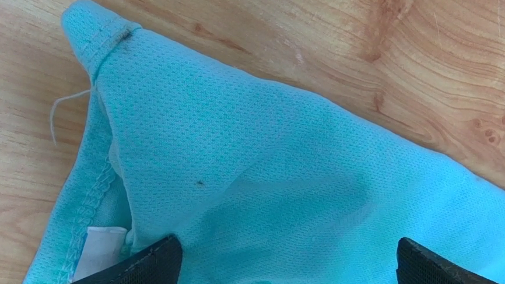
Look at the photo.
how far is the hand from the cloth at <227, 161> at the finger tips
Answer:
1.6 in.
Lateral shift needed to align the end effector with the white label at <105, 237>?
Answer:
Left 2.5 in.
